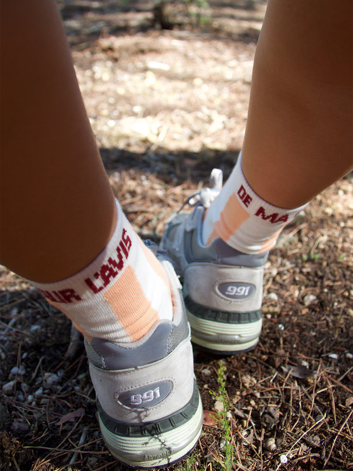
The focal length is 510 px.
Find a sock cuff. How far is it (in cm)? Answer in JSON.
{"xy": [95, 268], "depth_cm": 35.0}
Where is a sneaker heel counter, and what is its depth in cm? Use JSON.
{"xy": [225, 286], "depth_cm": 50.8}
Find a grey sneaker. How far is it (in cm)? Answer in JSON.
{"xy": [216, 285], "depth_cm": 51.0}
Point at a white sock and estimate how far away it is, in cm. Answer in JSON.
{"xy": [115, 290], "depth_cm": 37.0}
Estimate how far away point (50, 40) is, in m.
0.294
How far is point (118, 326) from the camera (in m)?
0.390
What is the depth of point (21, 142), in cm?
29.4
